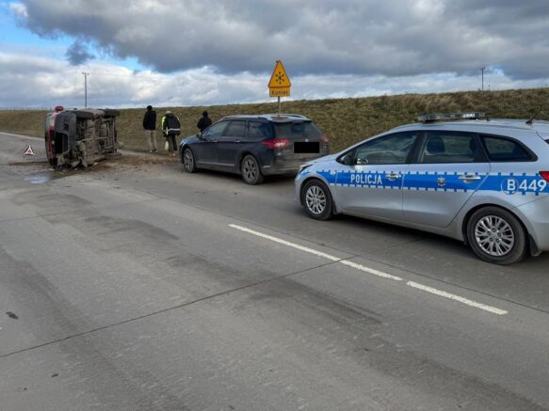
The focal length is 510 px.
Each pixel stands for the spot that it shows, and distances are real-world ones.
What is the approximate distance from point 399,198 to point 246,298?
2.92 meters

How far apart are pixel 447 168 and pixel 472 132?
1.66 feet

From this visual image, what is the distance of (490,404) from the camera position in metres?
3.14

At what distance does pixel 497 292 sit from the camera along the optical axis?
4.99m

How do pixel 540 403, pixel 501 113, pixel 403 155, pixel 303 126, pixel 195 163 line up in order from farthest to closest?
pixel 501 113 > pixel 195 163 > pixel 303 126 > pixel 403 155 > pixel 540 403

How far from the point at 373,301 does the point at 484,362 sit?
4.14 feet

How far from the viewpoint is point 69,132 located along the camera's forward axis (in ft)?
48.9

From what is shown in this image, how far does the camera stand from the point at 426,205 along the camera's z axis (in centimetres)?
646

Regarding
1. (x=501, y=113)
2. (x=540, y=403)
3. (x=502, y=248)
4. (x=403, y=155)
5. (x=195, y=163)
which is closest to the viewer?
(x=540, y=403)

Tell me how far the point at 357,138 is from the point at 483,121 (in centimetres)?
1464

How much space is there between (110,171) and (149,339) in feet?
38.0

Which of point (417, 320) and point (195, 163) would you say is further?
point (195, 163)

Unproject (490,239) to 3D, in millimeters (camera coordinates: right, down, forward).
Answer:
(2406, 379, 5825)

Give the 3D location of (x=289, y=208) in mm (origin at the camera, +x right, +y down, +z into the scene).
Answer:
(265, 50, 9172)

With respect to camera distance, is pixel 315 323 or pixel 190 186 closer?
pixel 315 323

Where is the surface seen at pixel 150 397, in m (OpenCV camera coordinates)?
(-0.79, 1.21, 3.21)

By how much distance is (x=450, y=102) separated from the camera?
889 inches

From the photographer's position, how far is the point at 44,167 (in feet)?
52.4

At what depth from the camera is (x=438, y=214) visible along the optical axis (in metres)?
6.32

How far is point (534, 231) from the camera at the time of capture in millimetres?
5437

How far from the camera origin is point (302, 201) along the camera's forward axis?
8342 mm

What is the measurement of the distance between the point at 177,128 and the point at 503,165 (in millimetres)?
14059
